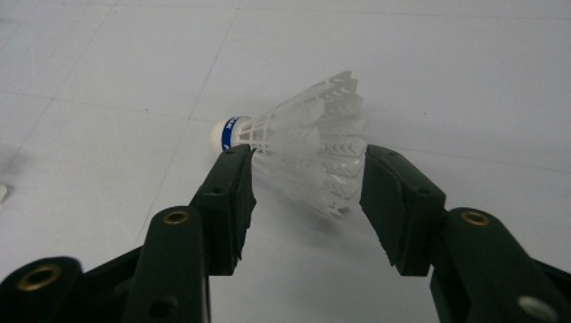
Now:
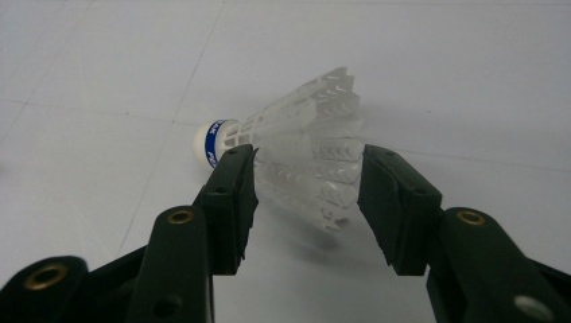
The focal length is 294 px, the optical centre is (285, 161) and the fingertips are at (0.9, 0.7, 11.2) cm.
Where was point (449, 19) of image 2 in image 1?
[446, 29]
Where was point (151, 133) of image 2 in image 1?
[169, 128]
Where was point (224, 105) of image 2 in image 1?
[237, 104]
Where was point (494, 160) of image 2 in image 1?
[488, 160]
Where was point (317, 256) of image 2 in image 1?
[321, 241]
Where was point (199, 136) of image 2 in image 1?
[216, 131]
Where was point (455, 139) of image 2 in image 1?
[451, 139]
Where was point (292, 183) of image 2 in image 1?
[299, 175]
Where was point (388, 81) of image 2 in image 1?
[389, 84]
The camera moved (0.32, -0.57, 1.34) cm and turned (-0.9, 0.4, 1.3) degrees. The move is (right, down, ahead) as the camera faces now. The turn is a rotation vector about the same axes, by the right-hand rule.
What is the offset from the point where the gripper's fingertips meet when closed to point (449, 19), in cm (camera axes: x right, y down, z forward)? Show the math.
In image 1: (446, 29)
Lens distortion: small
With the camera's turn undone = (446, 29) rotated by (0.9, -0.4, -1.3) degrees = (441, 20)
Shift in x = 441 - 449 = -8 px, too small to triangulate
Estimated depth ≈ 17.0 cm
Right of the camera = (x - centre x) · depth / focal length = (449 - 285) · 17.0 / 294 = 9.5 cm
Down from the camera = (y - centre y) · depth / focal length = (19 - 161) · 17.0 / 294 = -8.2 cm
From the fingertips = (right, down, depth) - fingertips = (9.5, -8.2, 17.0) - (0.9, 0.7, 11.2) = (8.6, -8.9, 5.8) cm
Between the fingers? no
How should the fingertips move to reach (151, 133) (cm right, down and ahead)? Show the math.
In image 1: (169, 128)
Lens distortion: small
With the camera's turn undone = (169, 128) rotated by (0.9, -0.4, -1.3) degrees = (166, 126)
Shift in x = 166 - 151 = 15 px
Pixels from centre = 166 - 285 = -119 px
Depth = (focal length · move right - pixels from centre · move ahead) / shift = (294 · 0.32 - (-119) · 1.34) / 15 = (94.08 - (-159.46)) / 15 = 253.54 / 15 = 16.9 cm
Right of the camera = (x - centre x) · depth / focal length = (151 - 285) · 16.9 / 294 = -7.7 cm
Down from the camera = (y - centre y) · depth / focal length = (133 - 161) · 16.9 / 294 = -1.6 cm
From the fingertips = (right, down, depth) - fingertips = (-7.7, -1.6, 16.9) - (0.9, 0.7, 11.2) = (-8.6, -2.3, 5.7) cm
Between the fingers? no
